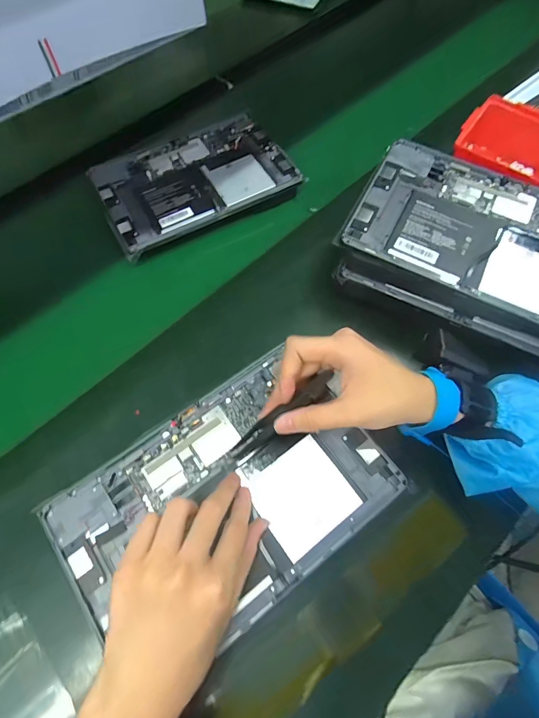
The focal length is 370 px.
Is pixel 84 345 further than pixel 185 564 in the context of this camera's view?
Yes

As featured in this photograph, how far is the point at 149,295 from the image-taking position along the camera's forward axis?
0.55m

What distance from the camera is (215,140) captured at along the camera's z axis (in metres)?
0.55

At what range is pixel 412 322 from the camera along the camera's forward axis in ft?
1.26

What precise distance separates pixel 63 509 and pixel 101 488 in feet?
0.10

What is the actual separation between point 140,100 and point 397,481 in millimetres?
1215

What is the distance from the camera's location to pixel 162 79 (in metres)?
0.97

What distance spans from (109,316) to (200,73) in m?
0.78

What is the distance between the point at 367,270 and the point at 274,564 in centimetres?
28.7

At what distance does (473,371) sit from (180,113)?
0.63 meters

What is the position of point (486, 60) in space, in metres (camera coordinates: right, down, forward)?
(0.376, -0.517, 0.637)

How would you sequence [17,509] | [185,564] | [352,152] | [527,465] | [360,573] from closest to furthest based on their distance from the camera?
[185,564], [527,465], [17,509], [360,573], [352,152]

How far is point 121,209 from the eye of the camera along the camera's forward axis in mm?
479

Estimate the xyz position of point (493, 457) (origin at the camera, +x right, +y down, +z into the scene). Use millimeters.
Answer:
(190, 84, 313)

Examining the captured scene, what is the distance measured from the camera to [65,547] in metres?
0.29

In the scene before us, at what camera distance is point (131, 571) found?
226 mm

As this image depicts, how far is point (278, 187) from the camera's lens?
0.51 m

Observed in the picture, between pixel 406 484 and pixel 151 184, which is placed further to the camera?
pixel 151 184

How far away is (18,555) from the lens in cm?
34.0

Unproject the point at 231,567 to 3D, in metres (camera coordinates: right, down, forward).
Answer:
(-0.024, 0.131, 0.231)

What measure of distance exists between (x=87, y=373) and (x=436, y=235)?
0.47m

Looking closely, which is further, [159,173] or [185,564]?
[159,173]

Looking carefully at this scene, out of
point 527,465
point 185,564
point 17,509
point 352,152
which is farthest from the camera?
point 352,152
